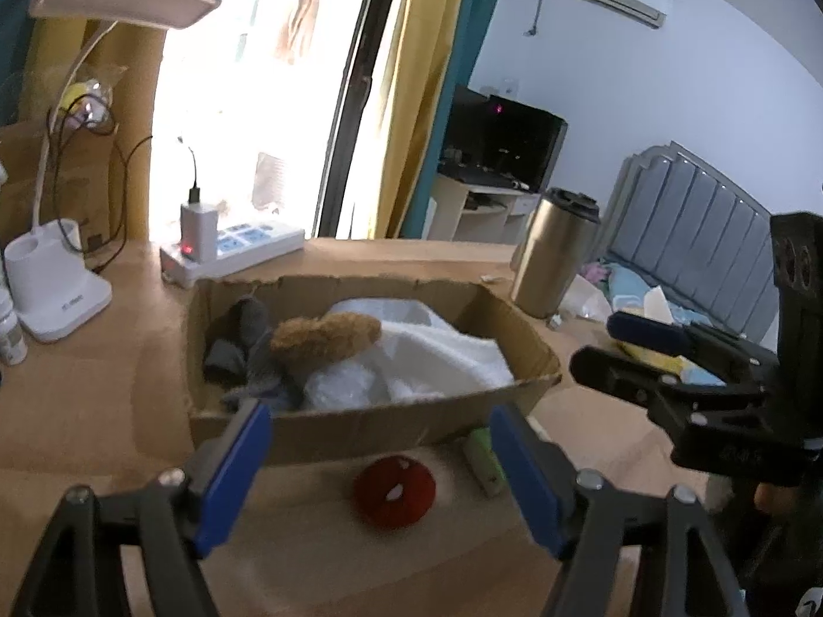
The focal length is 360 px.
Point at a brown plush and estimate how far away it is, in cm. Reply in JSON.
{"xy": [306, 344], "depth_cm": 20.6}
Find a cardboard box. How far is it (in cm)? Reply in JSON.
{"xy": [303, 437], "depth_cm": 18.2}
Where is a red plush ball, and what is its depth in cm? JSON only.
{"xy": [394, 492], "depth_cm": 18.2}
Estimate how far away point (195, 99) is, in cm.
120.3
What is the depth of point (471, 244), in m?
0.622
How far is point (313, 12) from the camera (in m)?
1.126
